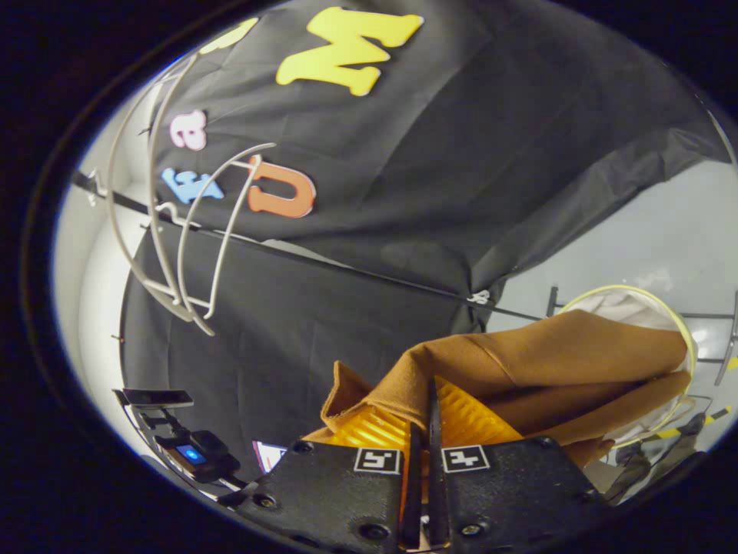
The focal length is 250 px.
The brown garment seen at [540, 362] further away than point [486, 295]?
No
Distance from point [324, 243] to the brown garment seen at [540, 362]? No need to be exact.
44in
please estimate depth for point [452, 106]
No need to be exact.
19in
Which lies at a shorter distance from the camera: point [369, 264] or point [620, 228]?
Point [620, 228]
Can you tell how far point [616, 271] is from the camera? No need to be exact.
22in
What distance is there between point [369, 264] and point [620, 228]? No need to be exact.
48in
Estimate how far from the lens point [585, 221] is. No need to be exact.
28in
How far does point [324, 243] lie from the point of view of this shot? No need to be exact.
45in
